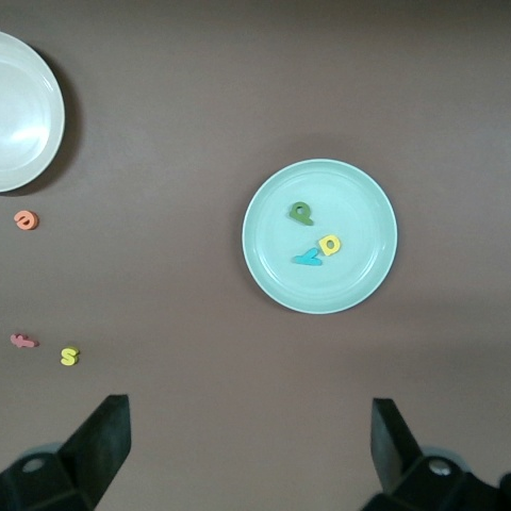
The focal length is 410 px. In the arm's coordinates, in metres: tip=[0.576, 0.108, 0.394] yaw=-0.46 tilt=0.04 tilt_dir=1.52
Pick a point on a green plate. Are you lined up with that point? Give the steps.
Green plate: pixel (364, 214)
Spot straight below the gripper: (275, 279)
Offset right in the image ≈ 0.118 m
Offset up in the image ≈ 0.084 m
Image right, in the arm's axes = (cos(yaw), sin(yaw)) = (cos(-0.46), sin(-0.46)) = (0.896, -0.444)
Image up, in the arm's axes = (-sin(yaw), cos(yaw)) = (0.444, 0.896)
Move = offset right * image right + offset up * image up = 0.118 * (0.896, -0.444) + 0.084 * (0.444, 0.896) = (0.143, 0.023) m
New position = tip + move = (0.576, 0.108) + (0.143, 0.023) = (0.719, 0.131) m
Length of the move = sqrt(0.143^2 + 0.023^2) = 0.145 m
Lined up (within 0.02 m)? 0.145 >= 0.02, so no
